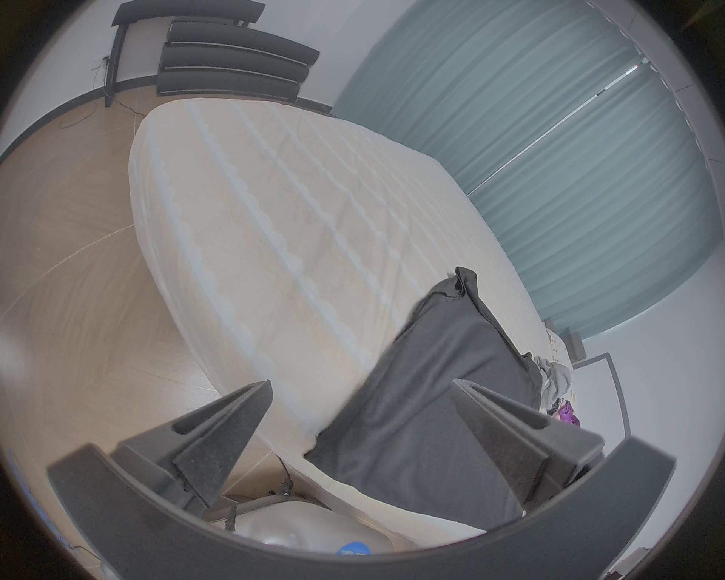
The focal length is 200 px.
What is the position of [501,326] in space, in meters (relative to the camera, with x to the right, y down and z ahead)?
(0.354, 0.091, 0.432)

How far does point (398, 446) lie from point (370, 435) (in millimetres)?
37

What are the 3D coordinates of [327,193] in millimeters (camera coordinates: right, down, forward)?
(-51, -140, 265)

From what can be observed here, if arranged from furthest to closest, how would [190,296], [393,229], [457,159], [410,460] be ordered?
[457,159] > [393,229] > [410,460] > [190,296]

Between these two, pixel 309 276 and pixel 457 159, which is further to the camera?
pixel 457 159

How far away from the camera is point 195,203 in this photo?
150 millimetres

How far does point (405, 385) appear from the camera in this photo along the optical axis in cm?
19.8

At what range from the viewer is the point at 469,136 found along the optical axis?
3.770ft

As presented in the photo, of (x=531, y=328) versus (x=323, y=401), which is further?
(x=531, y=328)

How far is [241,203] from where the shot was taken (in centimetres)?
17.9

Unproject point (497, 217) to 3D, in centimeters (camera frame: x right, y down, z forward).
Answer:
(107.1, -57.9, 131.6)

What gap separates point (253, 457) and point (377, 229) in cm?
62.6

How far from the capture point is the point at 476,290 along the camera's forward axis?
39.5 cm

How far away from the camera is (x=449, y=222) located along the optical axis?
54.4 cm

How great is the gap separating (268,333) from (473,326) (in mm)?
356

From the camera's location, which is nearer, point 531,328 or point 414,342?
point 414,342

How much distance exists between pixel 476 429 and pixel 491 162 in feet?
5.787

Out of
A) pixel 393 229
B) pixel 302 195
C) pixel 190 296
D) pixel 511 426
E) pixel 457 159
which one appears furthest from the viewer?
pixel 457 159

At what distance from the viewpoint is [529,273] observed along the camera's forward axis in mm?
1330

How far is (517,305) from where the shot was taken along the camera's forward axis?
0.701 metres

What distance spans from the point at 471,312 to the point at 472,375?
0.134m

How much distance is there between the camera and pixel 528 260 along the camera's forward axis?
51.28 inches

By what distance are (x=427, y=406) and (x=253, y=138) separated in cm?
43.7
